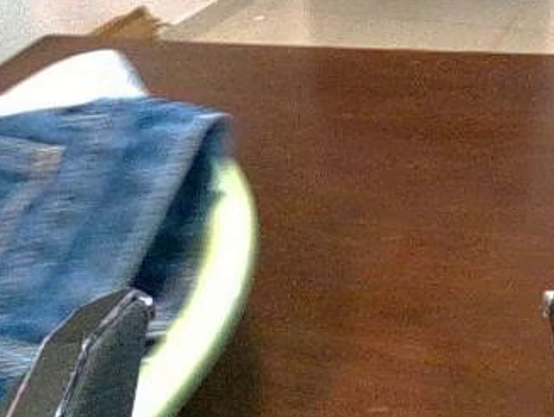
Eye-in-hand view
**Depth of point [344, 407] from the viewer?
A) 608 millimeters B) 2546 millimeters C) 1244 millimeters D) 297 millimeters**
D

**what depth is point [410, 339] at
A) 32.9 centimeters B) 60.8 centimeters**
A

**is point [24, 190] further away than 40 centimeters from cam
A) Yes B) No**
B

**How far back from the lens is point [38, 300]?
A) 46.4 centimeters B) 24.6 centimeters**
B

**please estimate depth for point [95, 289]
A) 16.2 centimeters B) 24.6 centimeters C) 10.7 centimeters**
B

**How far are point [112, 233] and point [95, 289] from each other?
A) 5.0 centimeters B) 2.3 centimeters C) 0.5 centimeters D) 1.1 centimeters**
B

